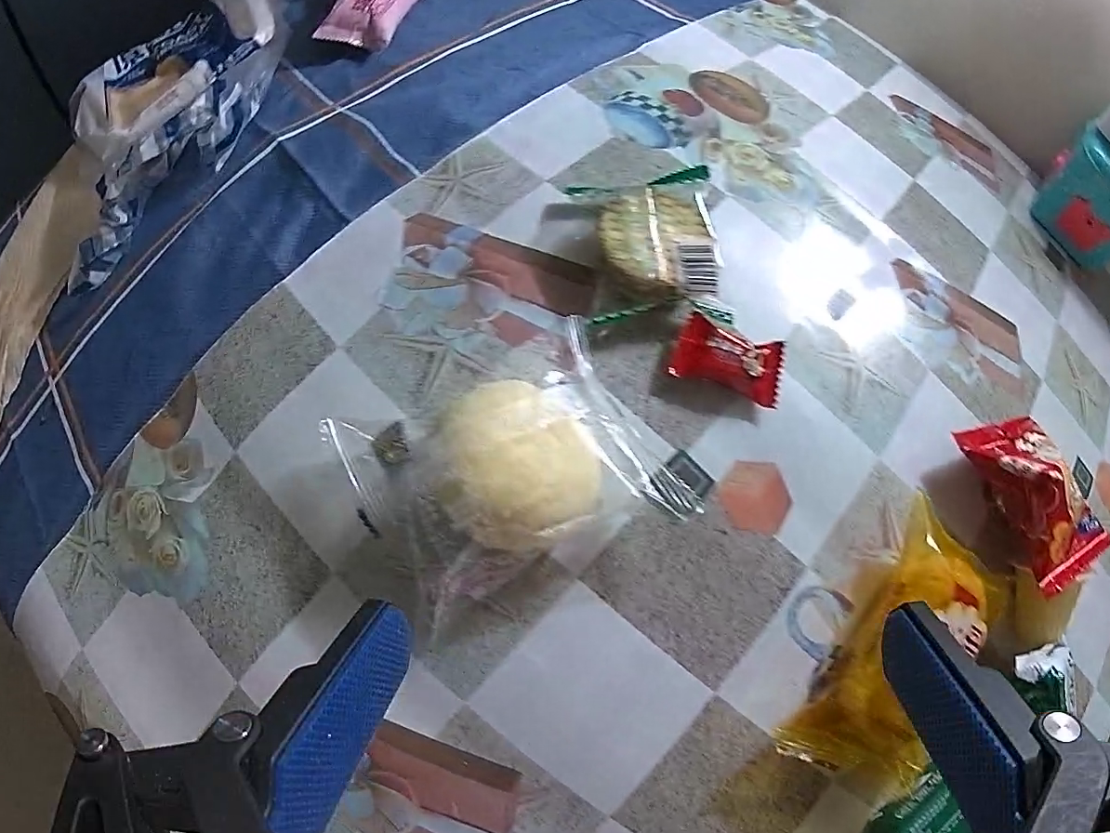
direction to move the red pack at column 1024, row 469 to reach the small red candy at column 708, row 352, left or right: left
In this photo, the way the yellow bun at column 522, row 461 must go, left or right, to reach the small red candy at column 708, row 352 is right.
